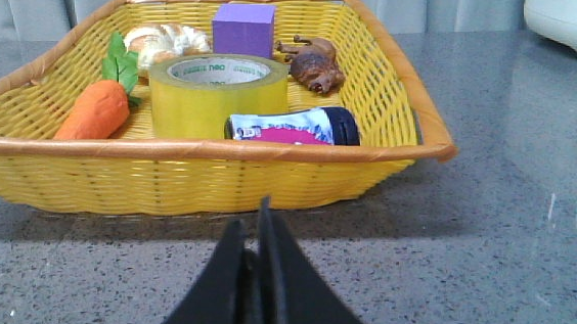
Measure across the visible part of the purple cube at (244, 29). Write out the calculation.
Actual span: about 6.2 cm
Opposite edges: (211, 28), (273, 31)
Span in pixels = sqrt((273 - 211)^2 + (31 - 28)^2) = 62 px
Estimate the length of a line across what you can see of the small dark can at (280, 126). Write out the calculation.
Actual span: about 8.0 cm
Opposite edges: (226, 126), (357, 126)
Span in pixels = 357 - 226 = 131 px
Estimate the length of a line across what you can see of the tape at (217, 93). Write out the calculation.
Actual span: about 10.4 cm
Opposite edges: (149, 96), (286, 96)
Span in pixels = 286 - 149 = 137 px
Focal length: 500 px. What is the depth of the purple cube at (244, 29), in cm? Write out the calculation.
Distance = focal length * actual span / span in pixels = 500 * 6.2 / 62 = 50.0 cm
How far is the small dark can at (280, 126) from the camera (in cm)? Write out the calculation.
Distance = focal length * actual span / span in pixels = 500 * 8.0 / 131 = 30.5 cm
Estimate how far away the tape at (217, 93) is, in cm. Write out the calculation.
Distance = focal length * actual span / span in pixels = 500 * 10.4 / 137 = 38.0 cm
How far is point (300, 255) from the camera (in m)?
0.094
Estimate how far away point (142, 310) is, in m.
0.240
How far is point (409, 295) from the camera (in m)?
0.243
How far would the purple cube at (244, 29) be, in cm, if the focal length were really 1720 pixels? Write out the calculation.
Distance = focal length * actual span / span in pixels = 1720 * 6.2 / 62 = 172.0 cm
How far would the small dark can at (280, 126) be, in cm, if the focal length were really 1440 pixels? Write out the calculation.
Distance = focal length * actual span / span in pixels = 1440 * 8.0 / 131 = 87.9 cm
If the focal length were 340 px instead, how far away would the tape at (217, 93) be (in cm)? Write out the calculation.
Distance = focal length * actual span / span in pixels = 340 * 10.4 / 137 = 25.8 cm
